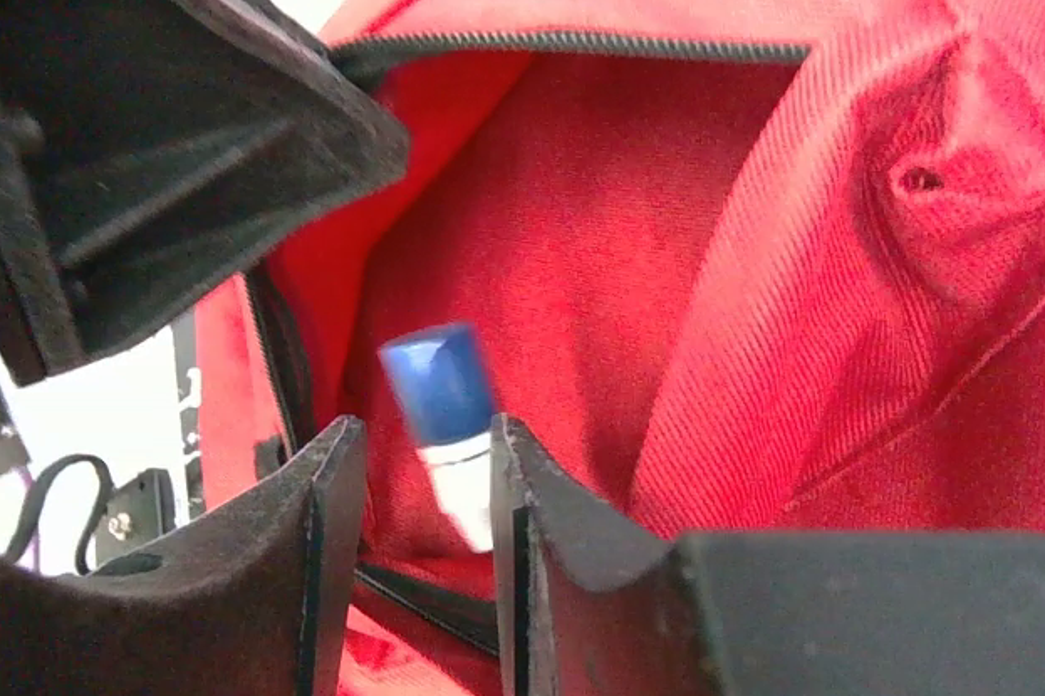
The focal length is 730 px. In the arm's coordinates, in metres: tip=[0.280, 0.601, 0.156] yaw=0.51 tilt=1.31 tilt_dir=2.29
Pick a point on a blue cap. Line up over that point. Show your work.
Blue cap: pixel (440, 398)
Spot straight below the gripper: (424, 432)
Offset right in the picture ≈ 0.000 m
Offset up in the picture ≈ 0.009 m
Picture right, in the arm's axes = (cos(yaw), sin(yaw)) = (cos(0.51), sin(0.51)) = (0.873, 0.488)
Picture up, in the arm's axes = (-sin(yaw), cos(yaw)) = (-0.488, 0.873)
Move = offset right × picture right + offset up × picture up = 0.000 × (0.873, 0.488) + 0.009 × (-0.488, 0.873) = (-0.004, 0.008) m
New position = tip + move = (0.280, 0.601) + (-0.004, 0.008) = (0.276, 0.609) m
Distance to move = √((-0.004)² + 0.008²) = 0.009 m
Lined up before the move (within 0.02 m)? 0.009 < 0.02, so yes
